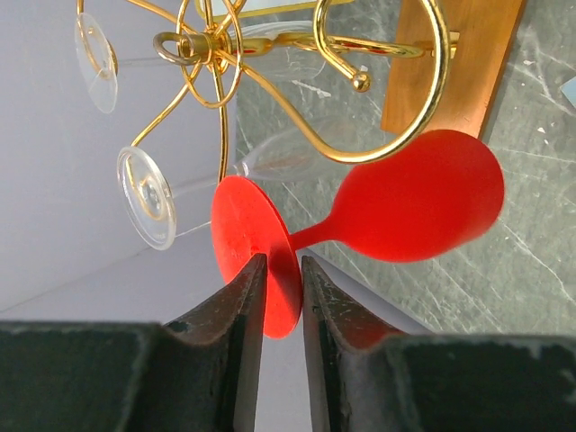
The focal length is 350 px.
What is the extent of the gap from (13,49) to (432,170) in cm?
49.7

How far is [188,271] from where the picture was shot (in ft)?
2.097

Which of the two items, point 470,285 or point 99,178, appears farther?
point 99,178

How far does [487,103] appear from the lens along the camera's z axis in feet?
1.186

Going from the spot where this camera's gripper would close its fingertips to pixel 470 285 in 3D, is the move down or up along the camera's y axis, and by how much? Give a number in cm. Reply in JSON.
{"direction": "down", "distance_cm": 7.0}

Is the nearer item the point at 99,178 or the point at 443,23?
the point at 443,23

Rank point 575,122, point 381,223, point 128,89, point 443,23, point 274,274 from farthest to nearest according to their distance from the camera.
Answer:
1. point 128,89
2. point 575,122
3. point 381,223
4. point 274,274
5. point 443,23

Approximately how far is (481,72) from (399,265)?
291mm

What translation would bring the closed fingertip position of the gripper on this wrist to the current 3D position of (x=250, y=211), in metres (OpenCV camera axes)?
(-0.017, -0.022, 0.003)

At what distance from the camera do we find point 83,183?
1.775 ft

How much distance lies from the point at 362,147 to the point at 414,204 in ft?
1.126

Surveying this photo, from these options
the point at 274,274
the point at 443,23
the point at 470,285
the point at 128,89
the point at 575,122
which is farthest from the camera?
the point at 128,89

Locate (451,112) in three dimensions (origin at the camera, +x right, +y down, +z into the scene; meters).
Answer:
(0.182, -0.118, 0.387)

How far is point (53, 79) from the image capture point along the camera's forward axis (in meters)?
0.457

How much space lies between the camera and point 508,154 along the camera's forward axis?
0.377 meters

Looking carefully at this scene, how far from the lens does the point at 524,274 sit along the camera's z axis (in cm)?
40.6

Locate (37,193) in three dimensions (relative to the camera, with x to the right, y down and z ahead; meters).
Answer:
(-0.358, -0.035, 0.500)

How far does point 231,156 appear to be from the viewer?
737 millimetres

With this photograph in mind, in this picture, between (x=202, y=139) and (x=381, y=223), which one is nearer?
(x=381, y=223)

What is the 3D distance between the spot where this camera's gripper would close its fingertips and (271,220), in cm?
2.0

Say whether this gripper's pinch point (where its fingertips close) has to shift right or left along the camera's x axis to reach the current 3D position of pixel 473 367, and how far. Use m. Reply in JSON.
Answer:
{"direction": "right", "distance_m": 0.017}

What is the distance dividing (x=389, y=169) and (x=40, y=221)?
0.538 m

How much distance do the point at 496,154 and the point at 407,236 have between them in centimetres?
27.4

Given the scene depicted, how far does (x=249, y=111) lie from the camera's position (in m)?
0.657

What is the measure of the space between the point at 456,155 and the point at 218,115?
54.7 cm

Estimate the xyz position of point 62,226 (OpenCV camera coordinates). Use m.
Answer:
(-0.350, 0.012, 0.544)

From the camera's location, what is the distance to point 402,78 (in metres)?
0.414
